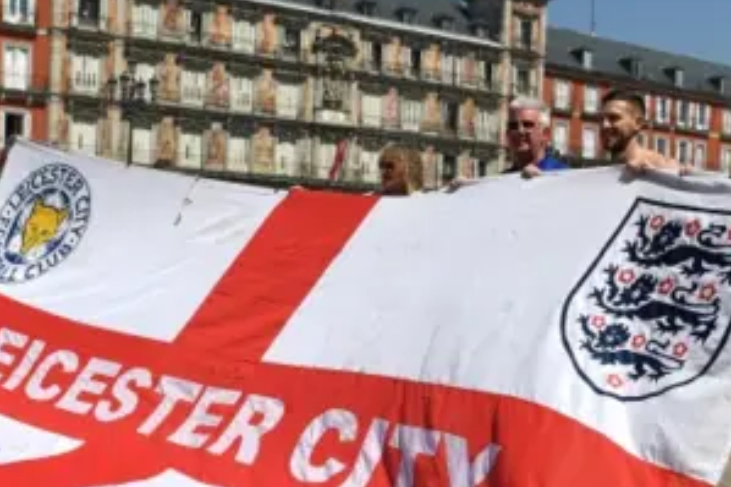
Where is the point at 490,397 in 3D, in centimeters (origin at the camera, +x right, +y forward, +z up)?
(43, 359, -53)

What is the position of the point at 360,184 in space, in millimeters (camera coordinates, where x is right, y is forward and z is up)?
(-260, 55622, 3079)

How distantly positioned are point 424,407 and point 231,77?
4998 cm

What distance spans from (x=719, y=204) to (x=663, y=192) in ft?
0.77

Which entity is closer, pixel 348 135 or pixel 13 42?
pixel 13 42

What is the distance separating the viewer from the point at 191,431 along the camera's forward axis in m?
4.52

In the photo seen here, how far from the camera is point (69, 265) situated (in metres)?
5.93

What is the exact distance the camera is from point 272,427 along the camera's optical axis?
14.0 ft

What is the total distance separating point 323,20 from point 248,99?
6069mm

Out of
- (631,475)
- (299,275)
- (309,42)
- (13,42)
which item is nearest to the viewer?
(631,475)

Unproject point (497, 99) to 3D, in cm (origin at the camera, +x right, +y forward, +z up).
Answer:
(750, 6016, 818)

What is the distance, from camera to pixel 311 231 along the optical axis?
16.7ft

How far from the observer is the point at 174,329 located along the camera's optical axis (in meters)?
5.09

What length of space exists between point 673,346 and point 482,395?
0.66 meters

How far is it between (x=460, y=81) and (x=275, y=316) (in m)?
55.4

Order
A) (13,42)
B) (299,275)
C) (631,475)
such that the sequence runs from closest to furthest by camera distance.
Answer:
1. (631,475)
2. (299,275)
3. (13,42)

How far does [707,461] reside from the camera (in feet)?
10.3

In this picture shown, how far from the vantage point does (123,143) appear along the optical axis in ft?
160

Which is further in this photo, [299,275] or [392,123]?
[392,123]

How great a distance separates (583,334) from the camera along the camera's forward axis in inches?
142

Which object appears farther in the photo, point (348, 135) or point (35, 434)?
point (348, 135)

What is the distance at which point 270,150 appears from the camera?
5352 cm

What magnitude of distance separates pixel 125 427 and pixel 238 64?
161 feet
